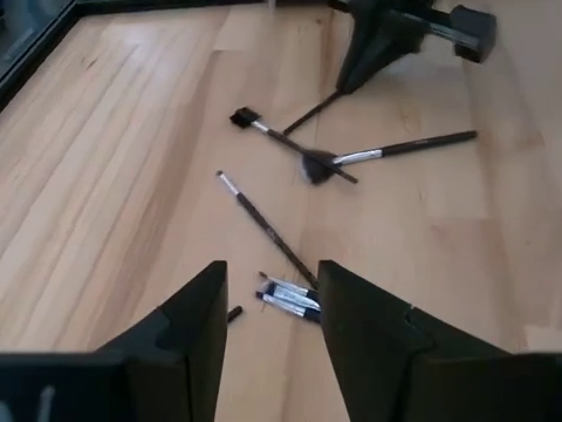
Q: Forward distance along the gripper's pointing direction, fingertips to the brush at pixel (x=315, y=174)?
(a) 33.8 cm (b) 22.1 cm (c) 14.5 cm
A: b
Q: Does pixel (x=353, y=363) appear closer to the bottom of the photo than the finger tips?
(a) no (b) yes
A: b
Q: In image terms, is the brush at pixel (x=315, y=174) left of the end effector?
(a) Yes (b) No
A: b
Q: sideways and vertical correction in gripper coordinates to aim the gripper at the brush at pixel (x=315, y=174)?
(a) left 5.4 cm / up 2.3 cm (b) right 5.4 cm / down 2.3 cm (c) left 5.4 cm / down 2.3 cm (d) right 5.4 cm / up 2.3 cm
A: b
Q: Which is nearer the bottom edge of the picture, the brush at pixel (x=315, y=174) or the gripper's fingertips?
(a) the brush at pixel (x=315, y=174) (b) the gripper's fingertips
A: b
